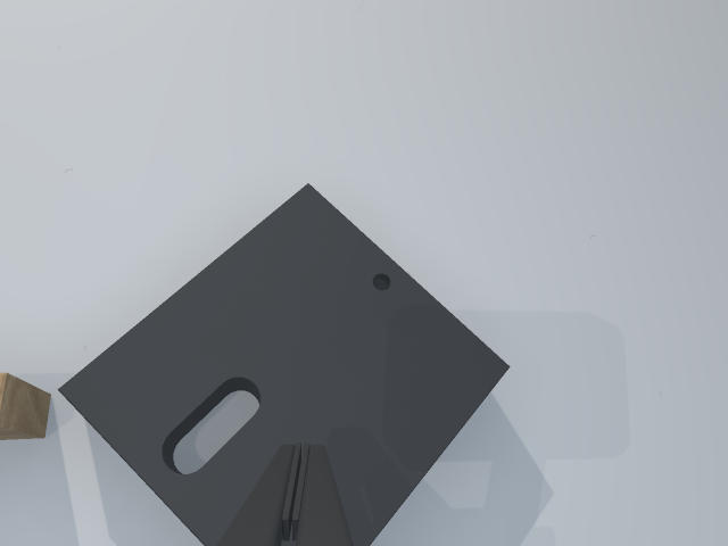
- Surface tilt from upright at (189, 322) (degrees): 90
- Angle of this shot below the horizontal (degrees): 66
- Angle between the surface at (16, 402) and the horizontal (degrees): 90
